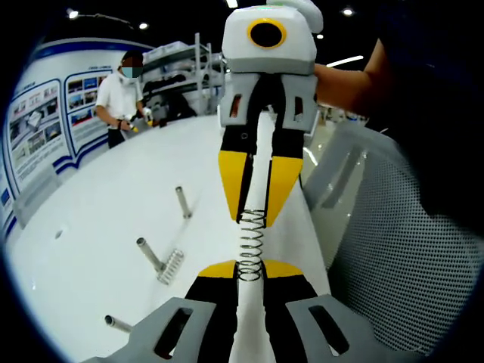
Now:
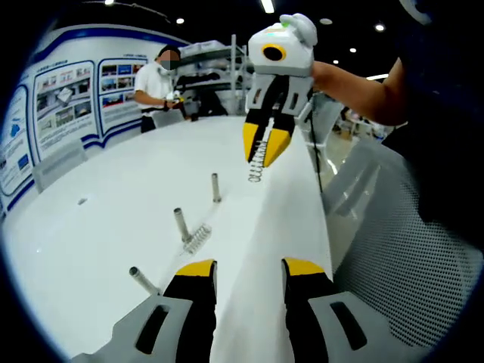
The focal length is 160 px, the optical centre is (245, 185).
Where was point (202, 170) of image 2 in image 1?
[169, 182]
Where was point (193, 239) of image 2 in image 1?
[167, 267]
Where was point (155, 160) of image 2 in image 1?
[123, 177]
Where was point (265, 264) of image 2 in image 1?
[250, 286]
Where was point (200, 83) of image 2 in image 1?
[166, 87]
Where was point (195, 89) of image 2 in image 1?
[162, 94]
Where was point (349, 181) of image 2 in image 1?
[333, 170]
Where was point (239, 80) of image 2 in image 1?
[205, 79]
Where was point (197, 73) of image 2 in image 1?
[163, 77]
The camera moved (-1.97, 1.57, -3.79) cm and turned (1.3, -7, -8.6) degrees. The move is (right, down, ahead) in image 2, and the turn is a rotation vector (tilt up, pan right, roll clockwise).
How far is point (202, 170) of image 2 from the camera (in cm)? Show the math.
Match in image 1: (169, 182)
Lens distortion: too large to triangulate
Depth ≈ 43.0 cm
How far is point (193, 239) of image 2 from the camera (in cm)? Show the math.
Match in image 1: (167, 267)
Lens distortion: too large to triangulate
Depth ≈ 22.3 cm
